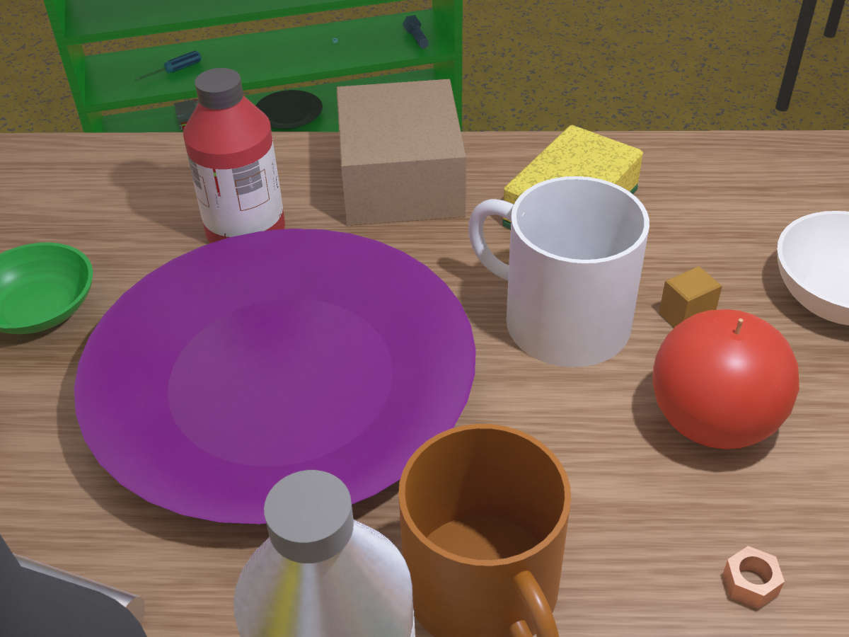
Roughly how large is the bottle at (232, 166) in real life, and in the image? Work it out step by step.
Actual size ≈ 11.6 cm
Edges: (214, 69), (246, 233)
Size in pixels = sqrt((246 - 214)^2 + (233 - 69)^2) = 167 px
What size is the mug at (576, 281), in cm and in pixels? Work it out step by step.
Actual size ≈ 12.1 cm
Edges: (543, 181), (603, 361)
Size in pixels = sqrt((603 - 543)^2 + (361 - 181)^2) = 190 px
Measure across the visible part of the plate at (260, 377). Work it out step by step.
Actual size ≈ 24.5 cm
Edges: (77, 418), (471, 330)
Size in pixels = sqrt((471 - 77)^2 + (418 - 330)^2) = 404 px
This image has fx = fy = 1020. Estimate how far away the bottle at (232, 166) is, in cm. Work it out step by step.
Depth = focal length * actual size / size in pixels = 1020 * 11.6 / 167 = 70.9 cm
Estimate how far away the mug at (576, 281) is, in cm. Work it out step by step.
Depth = focal length * actual size / size in pixels = 1020 * 12.1 / 190 = 65.0 cm
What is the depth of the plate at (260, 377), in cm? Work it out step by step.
Depth = focal length * actual size / size in pixels = 1020 * 24.5 / 404 = 61.9 cm
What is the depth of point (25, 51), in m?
2.597
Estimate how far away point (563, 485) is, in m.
0.490
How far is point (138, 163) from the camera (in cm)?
82.1
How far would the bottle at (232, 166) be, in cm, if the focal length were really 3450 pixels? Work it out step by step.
Depth = focal length * actual size / size in pixels = 3450 * 11.6 / 167 = 239.6 cm
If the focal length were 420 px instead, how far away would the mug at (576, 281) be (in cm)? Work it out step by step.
Depth = focal length * actual size / size in pixels = 420 * 12.1 / 190 = 26.7 cm
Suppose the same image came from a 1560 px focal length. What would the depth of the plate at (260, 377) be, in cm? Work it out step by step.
Depth = focal length * actual size / size in pixels = 1560 * 24.5 / 404 = 94.6 cm
